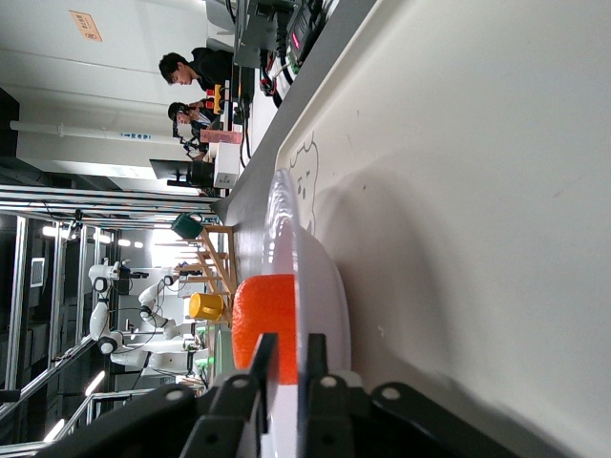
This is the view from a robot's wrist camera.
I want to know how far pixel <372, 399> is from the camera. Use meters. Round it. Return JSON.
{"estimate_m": 0.11}

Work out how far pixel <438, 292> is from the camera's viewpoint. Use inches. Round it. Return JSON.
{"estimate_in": 5}

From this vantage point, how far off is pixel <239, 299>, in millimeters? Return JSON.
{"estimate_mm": 211}

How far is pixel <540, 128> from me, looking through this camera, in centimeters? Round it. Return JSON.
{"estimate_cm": 10}

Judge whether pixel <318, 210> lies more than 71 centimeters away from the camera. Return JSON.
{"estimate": false}

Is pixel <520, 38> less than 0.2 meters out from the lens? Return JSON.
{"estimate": true}

